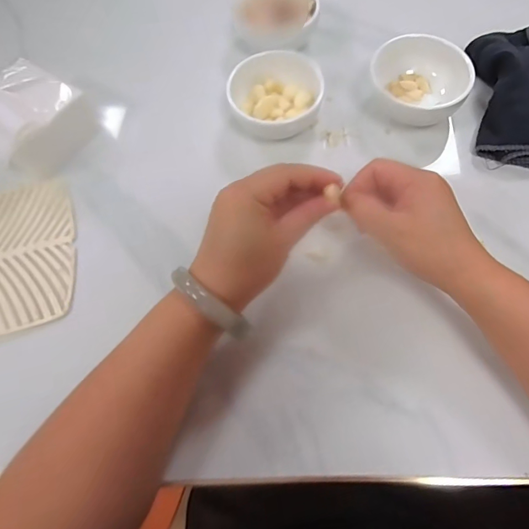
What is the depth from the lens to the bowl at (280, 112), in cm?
41.8
